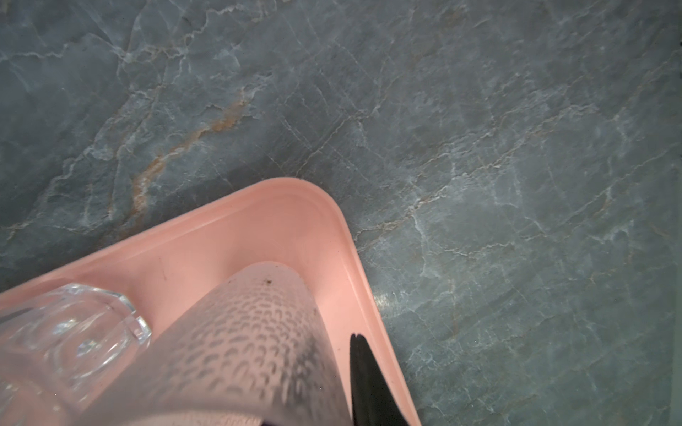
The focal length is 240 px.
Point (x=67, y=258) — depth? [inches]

5.2

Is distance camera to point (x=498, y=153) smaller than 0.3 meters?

yes

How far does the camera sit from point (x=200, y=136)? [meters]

0.130

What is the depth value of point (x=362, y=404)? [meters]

0.065

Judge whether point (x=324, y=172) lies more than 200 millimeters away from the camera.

no

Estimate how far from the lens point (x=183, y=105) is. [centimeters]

12.7

